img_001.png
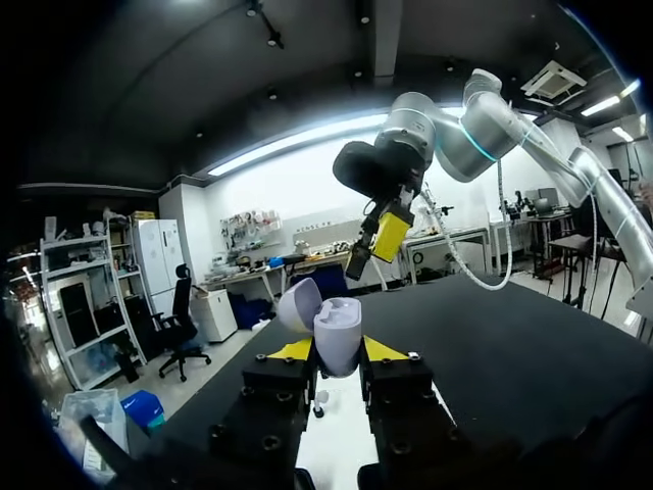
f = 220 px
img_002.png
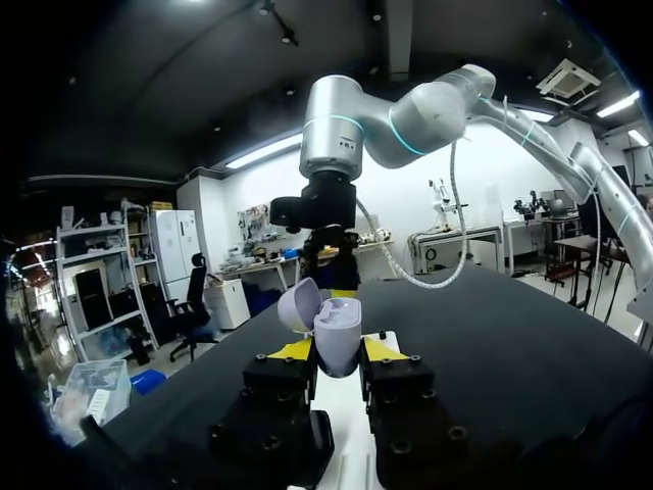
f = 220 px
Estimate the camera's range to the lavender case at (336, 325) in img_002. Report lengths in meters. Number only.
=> 0.10
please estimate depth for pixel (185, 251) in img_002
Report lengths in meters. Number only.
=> 2.71
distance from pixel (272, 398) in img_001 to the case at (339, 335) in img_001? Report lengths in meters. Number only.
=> 0.04
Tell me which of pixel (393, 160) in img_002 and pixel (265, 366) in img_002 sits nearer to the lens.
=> pixel (265, 366) in img_002
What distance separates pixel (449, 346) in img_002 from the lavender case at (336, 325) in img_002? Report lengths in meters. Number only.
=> 0.23
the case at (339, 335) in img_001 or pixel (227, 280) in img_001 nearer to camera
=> case at (339, 335) in img_001
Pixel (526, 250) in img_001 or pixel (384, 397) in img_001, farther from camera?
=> pixel (526, 250) in img_001
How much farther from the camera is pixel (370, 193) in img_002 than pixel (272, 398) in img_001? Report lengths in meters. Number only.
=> 2.98
